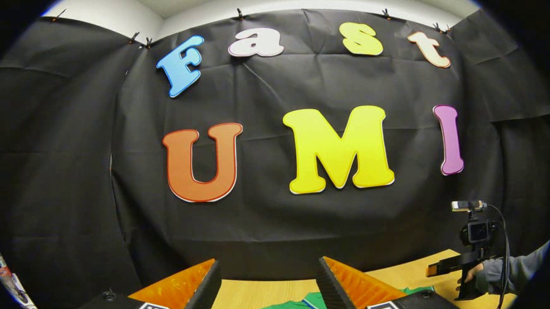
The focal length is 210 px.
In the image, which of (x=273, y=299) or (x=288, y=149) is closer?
(x=273, y=299)

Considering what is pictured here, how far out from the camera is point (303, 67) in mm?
704

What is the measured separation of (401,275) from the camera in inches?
16.68

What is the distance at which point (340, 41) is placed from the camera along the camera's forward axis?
716 mm

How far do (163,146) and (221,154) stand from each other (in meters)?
0.26

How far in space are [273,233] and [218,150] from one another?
13.90 inches

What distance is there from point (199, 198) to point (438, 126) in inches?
34.57

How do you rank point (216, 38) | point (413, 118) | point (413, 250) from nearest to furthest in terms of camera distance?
point (413, 250)
point (413, 118)
point (216, 38)

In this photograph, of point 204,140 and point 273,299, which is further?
point 204,140

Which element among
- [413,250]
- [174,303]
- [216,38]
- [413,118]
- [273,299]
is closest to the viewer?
[174,303]

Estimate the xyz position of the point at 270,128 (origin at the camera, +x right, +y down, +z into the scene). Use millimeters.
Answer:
(-14, -98, 655)

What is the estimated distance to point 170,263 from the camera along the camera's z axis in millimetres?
576

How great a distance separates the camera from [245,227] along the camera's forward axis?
0.58 m

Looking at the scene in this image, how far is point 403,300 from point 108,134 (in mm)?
983

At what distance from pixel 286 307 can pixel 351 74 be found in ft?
2.88

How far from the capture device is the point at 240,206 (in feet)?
1.96

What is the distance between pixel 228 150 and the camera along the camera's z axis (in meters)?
0.65

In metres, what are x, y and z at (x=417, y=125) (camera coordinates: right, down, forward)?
(0.493, -0.131, 0.569)

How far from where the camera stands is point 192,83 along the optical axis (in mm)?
764

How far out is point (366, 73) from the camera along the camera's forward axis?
2.153 feet

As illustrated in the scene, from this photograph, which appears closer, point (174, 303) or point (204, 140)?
point (174, 303)

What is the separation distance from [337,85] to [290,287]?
778mm

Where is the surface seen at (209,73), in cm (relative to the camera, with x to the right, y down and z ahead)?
(-26.7, -39.6, 75.9)
